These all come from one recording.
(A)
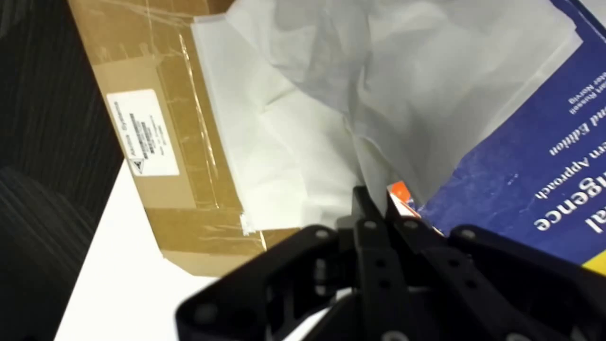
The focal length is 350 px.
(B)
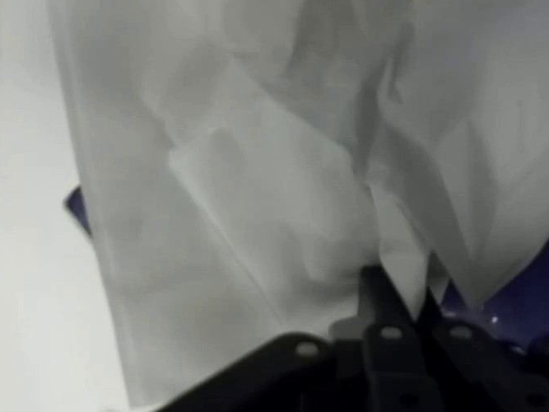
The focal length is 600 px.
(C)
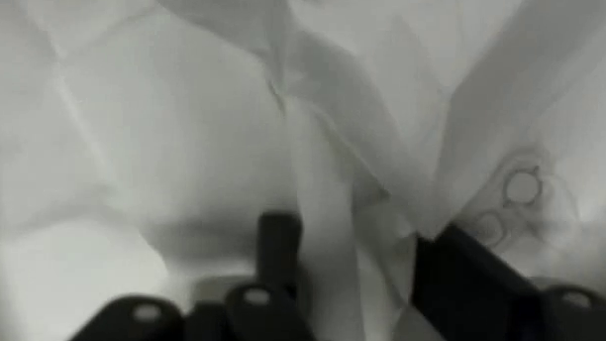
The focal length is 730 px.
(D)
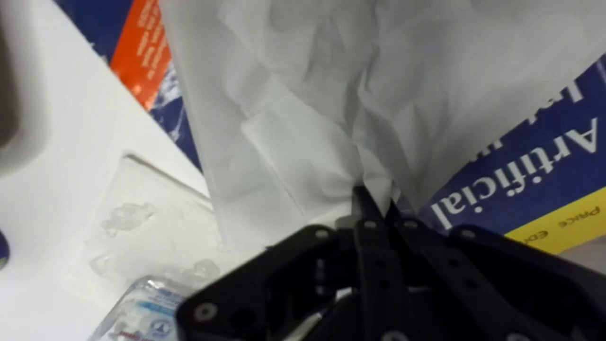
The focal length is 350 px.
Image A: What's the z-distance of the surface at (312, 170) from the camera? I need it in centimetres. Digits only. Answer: 16.1
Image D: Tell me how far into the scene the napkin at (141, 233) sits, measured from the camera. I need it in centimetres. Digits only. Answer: 23.5
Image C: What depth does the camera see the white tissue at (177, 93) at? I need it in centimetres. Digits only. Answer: 15.8
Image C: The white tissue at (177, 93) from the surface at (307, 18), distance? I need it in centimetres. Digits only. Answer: 3.2
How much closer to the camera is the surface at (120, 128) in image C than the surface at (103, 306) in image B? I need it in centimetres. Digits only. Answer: 5.5
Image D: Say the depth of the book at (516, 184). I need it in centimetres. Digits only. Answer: 16.5
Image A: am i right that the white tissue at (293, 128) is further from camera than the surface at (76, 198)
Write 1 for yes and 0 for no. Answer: 0
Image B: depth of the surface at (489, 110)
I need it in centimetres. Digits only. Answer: 15.0
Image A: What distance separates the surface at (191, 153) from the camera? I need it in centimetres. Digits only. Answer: 29.0
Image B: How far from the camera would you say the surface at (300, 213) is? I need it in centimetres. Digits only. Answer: 15.7
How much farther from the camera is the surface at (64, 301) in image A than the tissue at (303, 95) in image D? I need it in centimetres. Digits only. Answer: 139.3
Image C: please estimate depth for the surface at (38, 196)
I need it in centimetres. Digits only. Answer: 16.3
